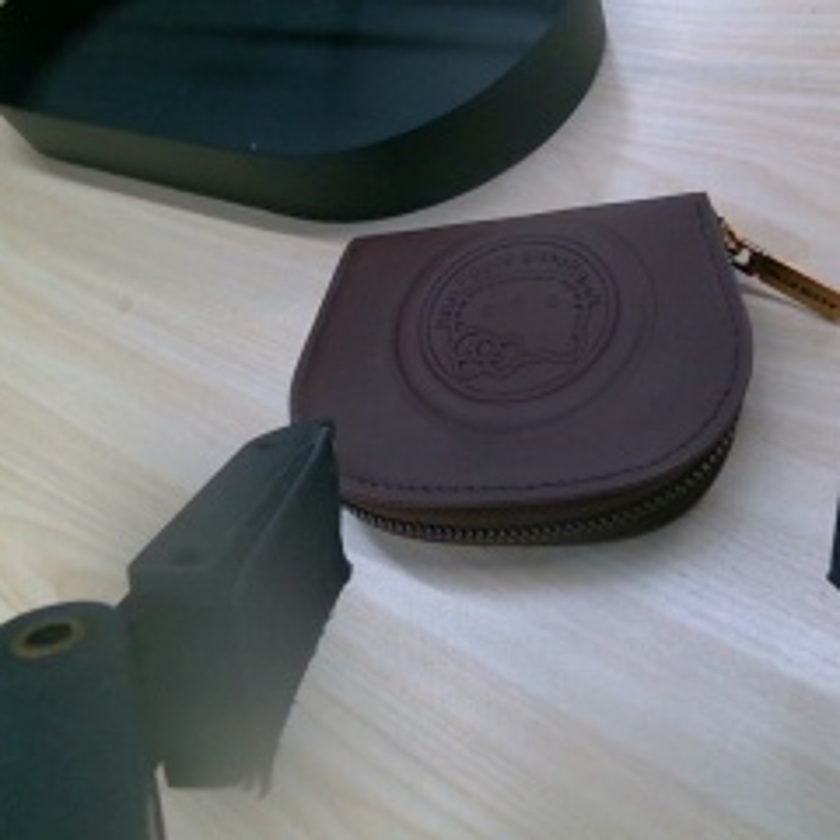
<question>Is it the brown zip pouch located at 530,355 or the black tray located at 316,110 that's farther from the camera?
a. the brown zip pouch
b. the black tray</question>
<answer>b. the black tray</answer>
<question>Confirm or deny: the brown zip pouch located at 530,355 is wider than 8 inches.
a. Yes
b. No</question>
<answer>b. No</answer>
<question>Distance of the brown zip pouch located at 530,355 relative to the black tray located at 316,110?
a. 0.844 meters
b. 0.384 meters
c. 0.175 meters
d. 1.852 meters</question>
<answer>c. 0.175 meters</answer>
